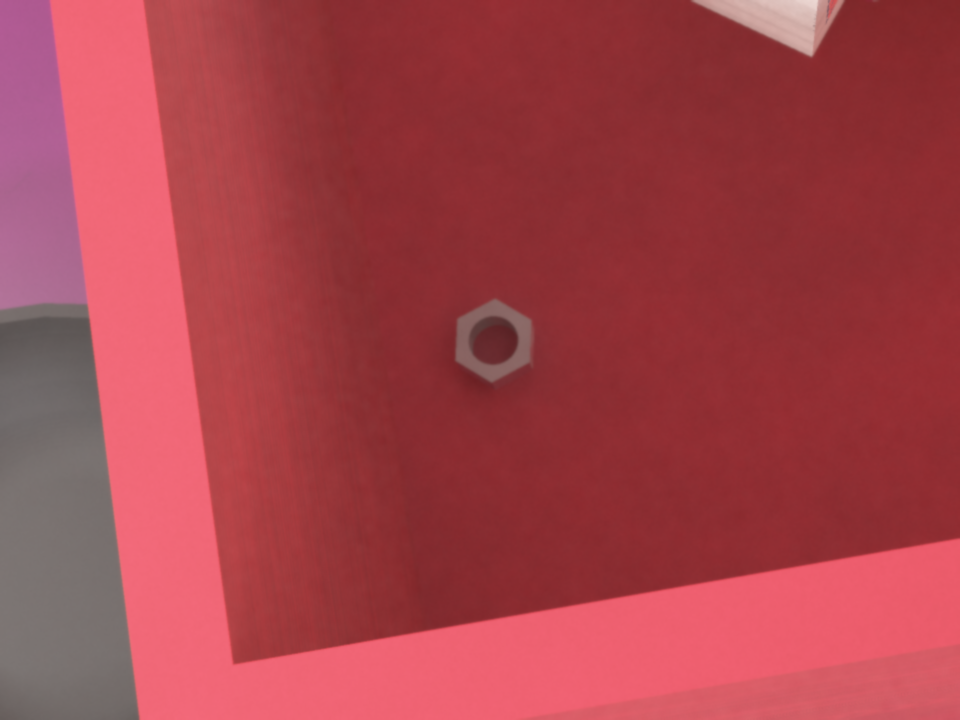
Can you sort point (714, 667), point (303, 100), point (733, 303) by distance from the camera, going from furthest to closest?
point (733, 303)
point (303, 100)
point (714, 667)

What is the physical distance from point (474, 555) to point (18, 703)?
0.340ft

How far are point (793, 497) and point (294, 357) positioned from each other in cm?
15.7

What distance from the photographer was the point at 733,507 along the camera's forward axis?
0.483 m

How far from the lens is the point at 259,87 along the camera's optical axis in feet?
1.238

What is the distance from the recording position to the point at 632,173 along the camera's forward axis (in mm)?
501

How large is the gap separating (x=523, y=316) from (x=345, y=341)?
0.067 meters

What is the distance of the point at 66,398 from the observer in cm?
49.7

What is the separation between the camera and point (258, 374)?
323 millimetres

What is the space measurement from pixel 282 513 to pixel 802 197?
0.208 metres

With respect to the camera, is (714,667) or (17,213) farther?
(17,213)

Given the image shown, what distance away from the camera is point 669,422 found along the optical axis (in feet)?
1.601

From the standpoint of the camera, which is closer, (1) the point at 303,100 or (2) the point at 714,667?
(2) the point at 714,667

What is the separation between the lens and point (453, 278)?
0.500 metres

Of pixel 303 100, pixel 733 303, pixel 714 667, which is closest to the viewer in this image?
pixel 714 667

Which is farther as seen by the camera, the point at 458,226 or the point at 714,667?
the point at 458,226

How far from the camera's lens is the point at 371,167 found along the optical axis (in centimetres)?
50.8

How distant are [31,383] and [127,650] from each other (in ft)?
0.204

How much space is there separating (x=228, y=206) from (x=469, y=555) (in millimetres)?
178

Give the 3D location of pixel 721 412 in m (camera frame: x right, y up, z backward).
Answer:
(0.052, -0.011, -0.487)

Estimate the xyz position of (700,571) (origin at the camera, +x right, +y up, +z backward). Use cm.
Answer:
(4.7, -4.5, -48.0)

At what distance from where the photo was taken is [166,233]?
0.280 meters

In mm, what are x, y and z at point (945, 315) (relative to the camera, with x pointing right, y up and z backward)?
(100, 10, -487)
